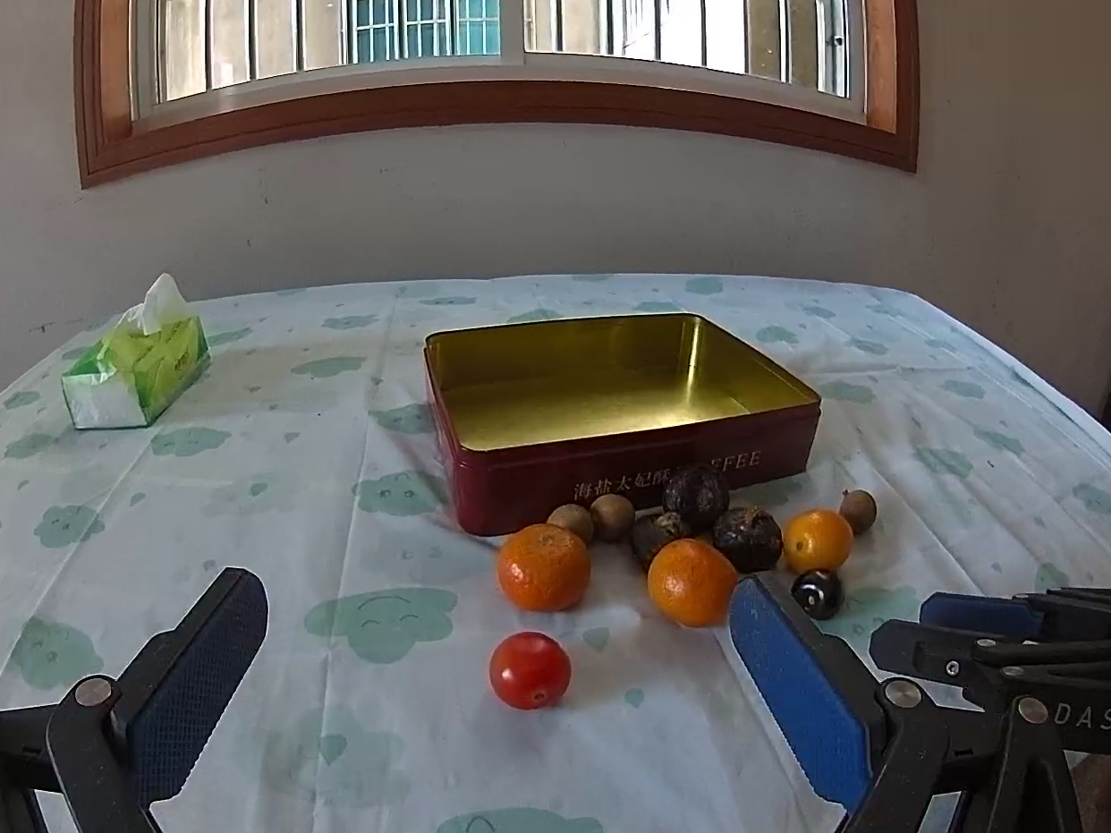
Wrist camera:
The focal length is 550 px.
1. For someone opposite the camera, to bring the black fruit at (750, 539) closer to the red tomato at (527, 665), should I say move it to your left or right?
right
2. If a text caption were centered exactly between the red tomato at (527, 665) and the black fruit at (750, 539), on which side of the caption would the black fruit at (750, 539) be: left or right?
right
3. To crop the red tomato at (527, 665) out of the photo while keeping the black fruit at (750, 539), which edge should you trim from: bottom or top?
bottom
